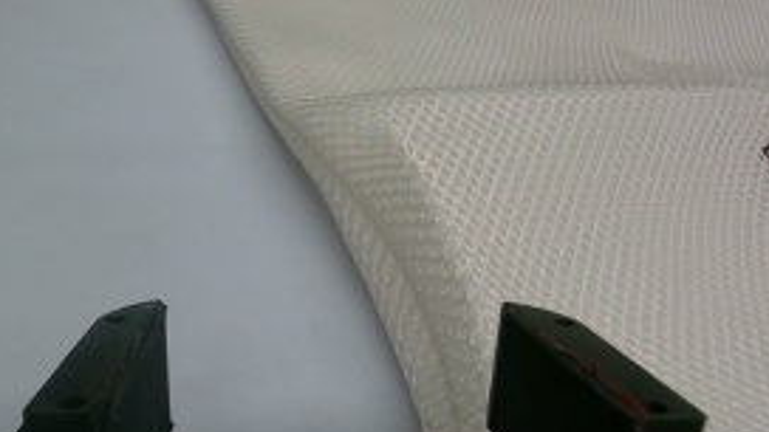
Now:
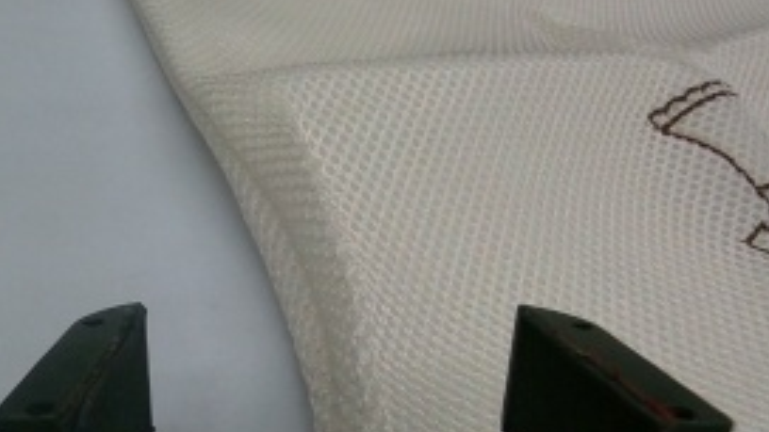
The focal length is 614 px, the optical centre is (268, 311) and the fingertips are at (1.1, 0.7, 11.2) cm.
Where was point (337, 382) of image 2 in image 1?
[459, 410]
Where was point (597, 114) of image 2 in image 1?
[709, 145]
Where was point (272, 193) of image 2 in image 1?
[378, 214]
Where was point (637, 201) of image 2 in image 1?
[756, 237]
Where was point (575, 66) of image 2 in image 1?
[684, 97]
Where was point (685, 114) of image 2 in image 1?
out of view
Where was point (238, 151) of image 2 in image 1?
[340, 172]
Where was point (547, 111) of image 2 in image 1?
[656, 141]
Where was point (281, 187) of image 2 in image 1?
[388, 208]
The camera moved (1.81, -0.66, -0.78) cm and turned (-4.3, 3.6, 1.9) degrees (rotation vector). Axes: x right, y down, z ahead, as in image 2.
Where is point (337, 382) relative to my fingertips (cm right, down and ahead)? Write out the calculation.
Same point in image 1: (459, 410)
Lens distortion: small
Without the rotation = (459, 410) rotated by (4.3, -3.6, -1.9) degrees = (418, 356)
Disparity in x = 418 − 337 = 81 px
Pixels from centre = 418 − 268 = 150 px
Depth = (focal length × move right − pixels from centre × move ahead) ÷ disparity = (614 × 1.81 − 150 × (-0.78)) ÷ 81 = (1111.34 − (-117)) ÷ 81 = 1228.34 ÷ 81 = 15.2 cm
Right of the camera = (x − centre x) × depth ÷ focal length = (337 − 268) × 15.2 ÷ 614 = 1.7 cm
Down from the camera = (y − centre y) × depth ÷ focal length = (382 − 311) × 15.2 ÷ 614 = 1.8 cm
From the fingertips = (right, down, depth) − fingertips = (1.7, 1.8, 15.2) − (1.1, 0.7, 11.2) = (0.6, 1.1, 4.0) cm
Between the fingers? no
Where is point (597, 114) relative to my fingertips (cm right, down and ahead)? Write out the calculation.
Same point in image 1: (709, 145)
Lens distortion: small
Without the rotation = (709, 145) rotated by (4.3, -3.6, -1.9) degrees = (656, 89)
Disparity in x = 656 − 597 = 59 px
Pixels from centre = 656 − 268 = 388 px
Depth = (focal length × move right − pixels from centre × move ahead) ÷ disparity = (614 × 1.81 − 388 × (-0.78)) ÷ 59 = (1111.34 − (-302.64)) ÷ 59 = 1413.98 ÷ 59 = 24.0 cm
Right of the camera ≈ 13.1 cm
Down from the camera ≈ -7.8 cm
From the fingertips = (right, down, depth) − fingertips = (13.1, -7.8, 24.0) − (1.1, 0.7, 11.2) = (12.0, -8.5, 12.8) cm
Between the fingers? no
